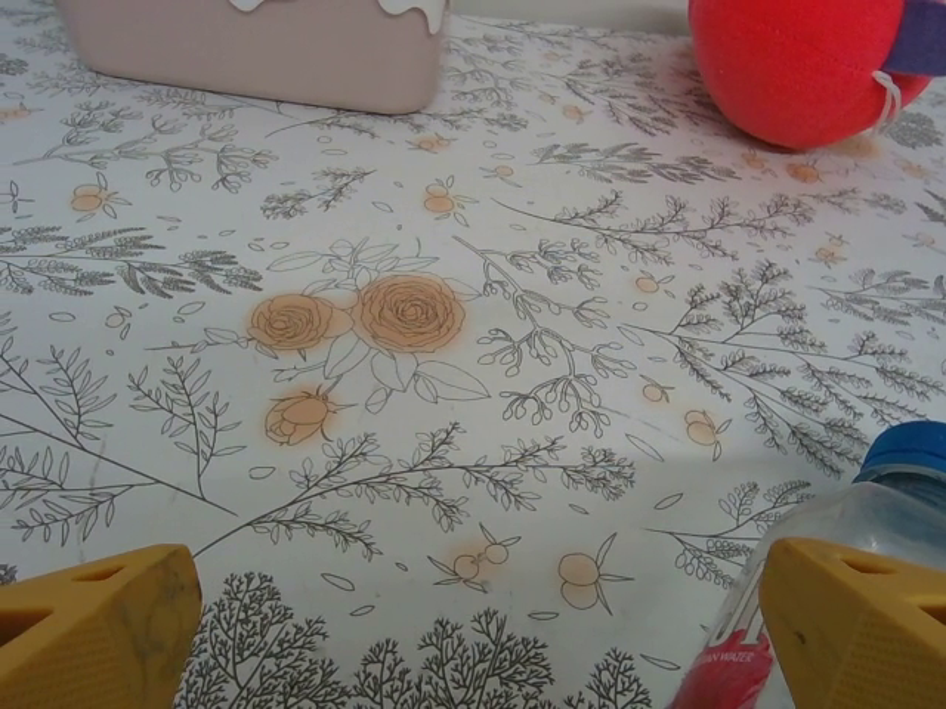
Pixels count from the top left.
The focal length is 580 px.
On the screen, to get to the blue cap @ (909, 445), which vertical direction does the white tissue box @ (250, 43) need to take? Answer: down
Is the red plush toy @ (807, 68) at a larger or smaller distance from the camera than the blue cap @ (909, 445)? Say farther or closer. Answer: farther
Must the blue cap @ (909, 445) go left or right to be in the horizontal centre of the picture? Answer: left
is the red plush toy @ (807, 68) left or right of the white tissue box @ (250, 43) in this picture? Answer: right
I need the gripper to get closer to the red plush toy @ (807, 68). In the image, should it go down or up? Answer: up
Quick one: is the blue cap @ (909, 445) closer to the lens than the white tissue box @ (250, 43), or farther? Answer: closer
